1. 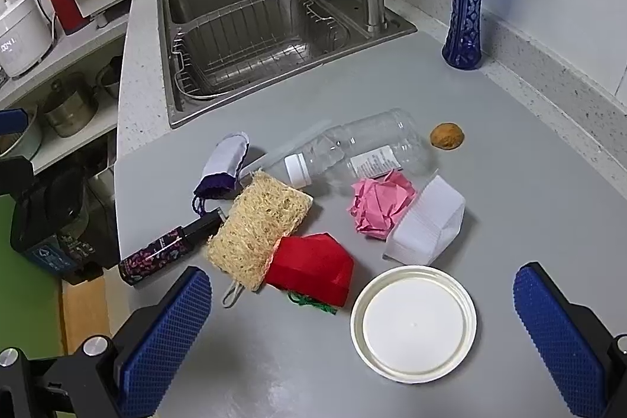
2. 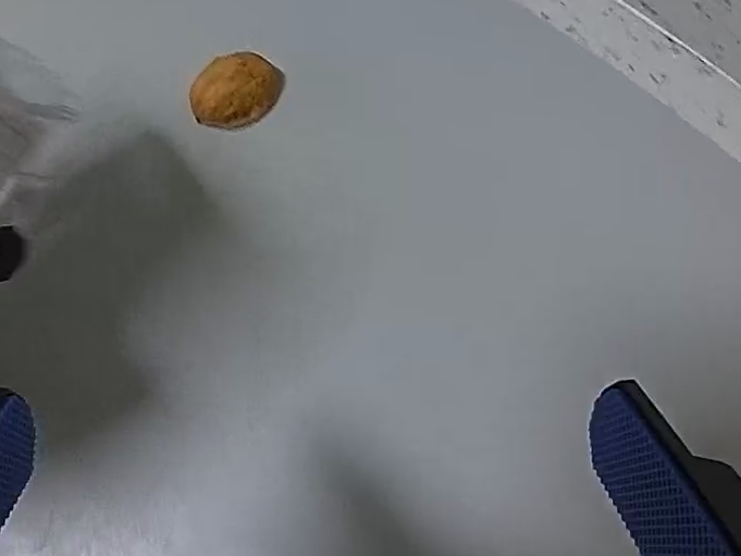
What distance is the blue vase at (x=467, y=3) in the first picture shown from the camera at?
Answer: approximately 40.2 cm
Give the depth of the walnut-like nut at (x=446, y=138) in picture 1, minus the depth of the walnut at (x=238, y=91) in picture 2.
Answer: 12.5 cm
